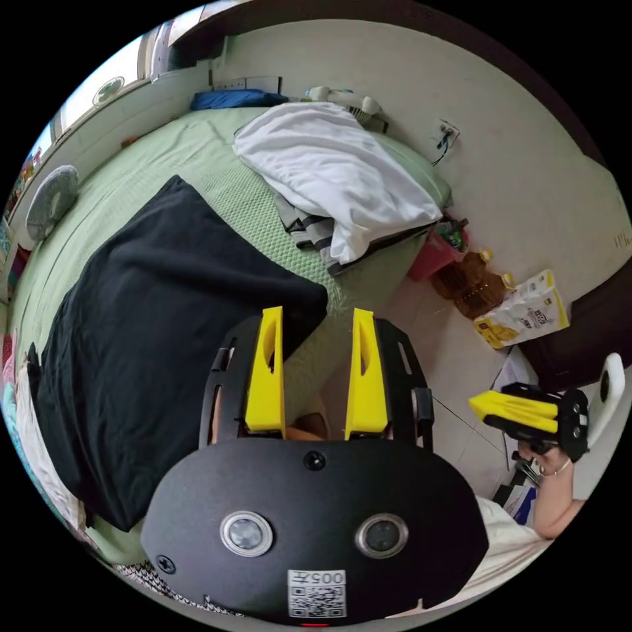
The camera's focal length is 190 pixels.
[request] Depth to the spot at x=464, y=366, please. Measure in cm. No need to be exact.
[reply] I'd estimate 90 cm.
[request] Depth to the spot at x=291, y=179, please. Measure in cm. No need to be exact.
[reply] I'd estimate 23 cm.
[request] Depth to the spot at x=332, y=338, please. Measure in cm. No need to be exact.
[reply] I'd estimate 28 cm.
[request] Depth to the spot at x=351, y=242, please. Measure in cm. No need to be exact.
[reply] I'd estimate 22 cm.
[request] Depth to the spot at x=252, y=426, please. Measure in cm. No need to be exact.
[reply] I'd estimate 6 cm.
[request] Depth to the spot at x=447, y=260, please. Measure in cm. No need to be exact.
[reply] I'd estimate 76 cm.
